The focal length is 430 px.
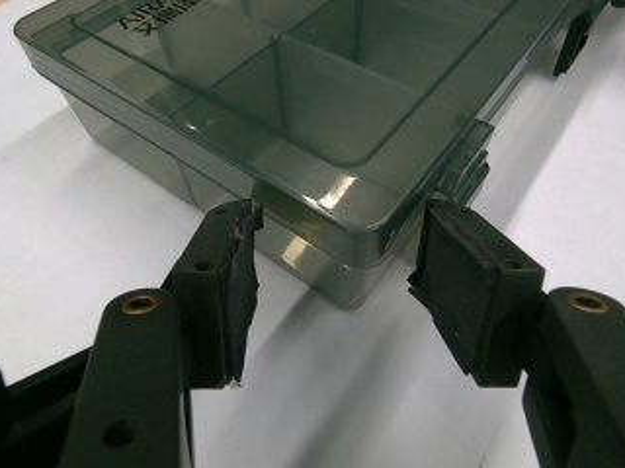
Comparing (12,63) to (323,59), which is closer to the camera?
(323,59)

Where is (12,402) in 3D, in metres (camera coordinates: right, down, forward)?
(-0.042, 0.024, 0.059)

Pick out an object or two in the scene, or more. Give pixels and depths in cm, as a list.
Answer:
- latch (467, 170): 9.6 cm

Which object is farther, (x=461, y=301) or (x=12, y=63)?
(x=12, y=63)

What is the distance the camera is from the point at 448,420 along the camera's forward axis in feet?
0.359

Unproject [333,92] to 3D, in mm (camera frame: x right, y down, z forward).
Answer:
(5, -35, 105)

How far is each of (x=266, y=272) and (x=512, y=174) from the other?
97 mm

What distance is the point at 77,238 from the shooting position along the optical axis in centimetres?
14.4

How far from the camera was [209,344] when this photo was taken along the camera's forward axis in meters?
0.073

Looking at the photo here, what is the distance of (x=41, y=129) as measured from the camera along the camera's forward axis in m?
0.175

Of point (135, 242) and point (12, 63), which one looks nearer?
point (135, 242)

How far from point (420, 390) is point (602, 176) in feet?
0.357

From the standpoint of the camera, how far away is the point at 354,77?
0.109m

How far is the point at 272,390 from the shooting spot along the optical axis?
0.114 metres

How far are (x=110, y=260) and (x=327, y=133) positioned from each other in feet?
0.287

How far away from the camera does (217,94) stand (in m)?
0.108

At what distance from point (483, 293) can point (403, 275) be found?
0.057 m

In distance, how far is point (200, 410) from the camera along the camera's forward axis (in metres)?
0.111
